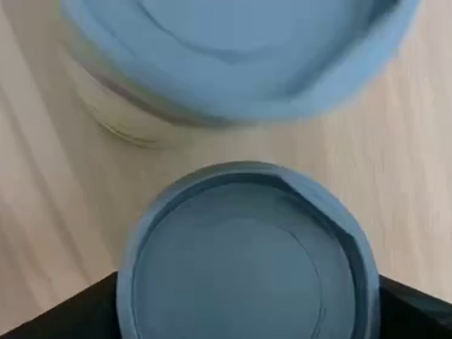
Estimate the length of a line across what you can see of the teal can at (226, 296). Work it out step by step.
Actual size ≈ 6.1 cm
Edges: (117, 296), (379, 296)
Apparent size = 379 - 117 = 262 px
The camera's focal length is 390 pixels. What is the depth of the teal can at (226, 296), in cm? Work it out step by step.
Depth = focal length · actual size / apparent size = 390 · 6.1 / 262 = 9.1 cm
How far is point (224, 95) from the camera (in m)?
0.061
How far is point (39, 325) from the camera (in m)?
0.073
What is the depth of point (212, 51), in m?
0.061
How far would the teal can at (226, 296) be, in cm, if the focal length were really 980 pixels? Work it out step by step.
Depth = focal length · actual size / apparent size = 980 · 6.1 / 262 = 22.8 cm
